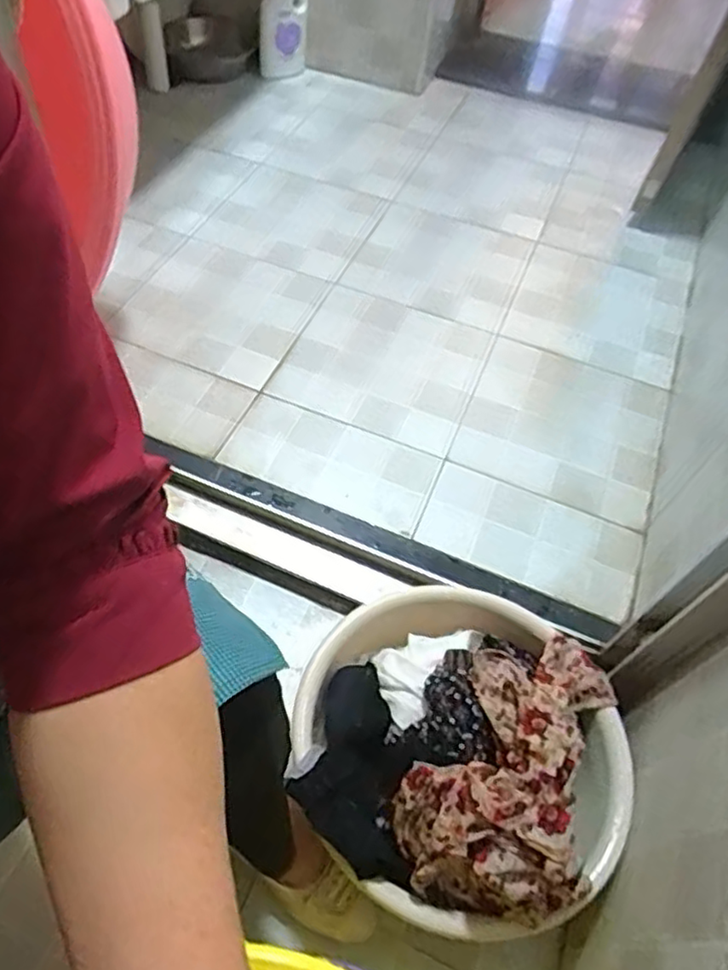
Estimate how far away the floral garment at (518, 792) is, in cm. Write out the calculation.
Opposite edges: (502, 644), (502, 918)
True span ≈ 24.7 cm
Span in pixels = 918 − 644 = 274 px
Focal length ≈ 660 px
Depth = focal length × true span / span in pixels = 660 × 24.7 / 274 = 59.5 cm
